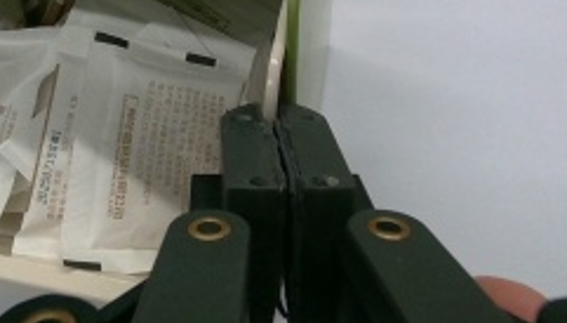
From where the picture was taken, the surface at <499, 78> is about 25.4 cm away.
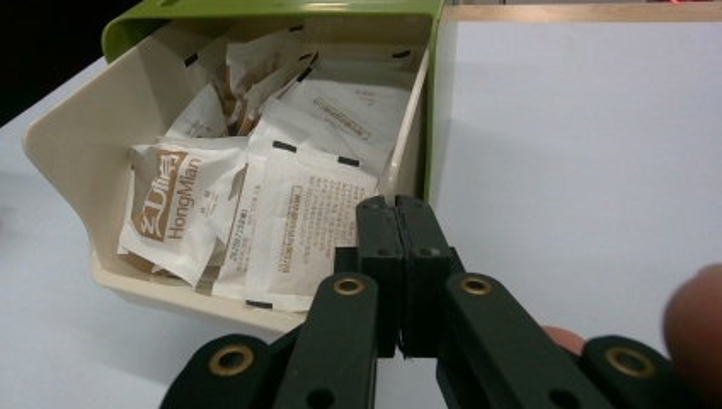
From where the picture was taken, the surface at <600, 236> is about 20.8 cm away.
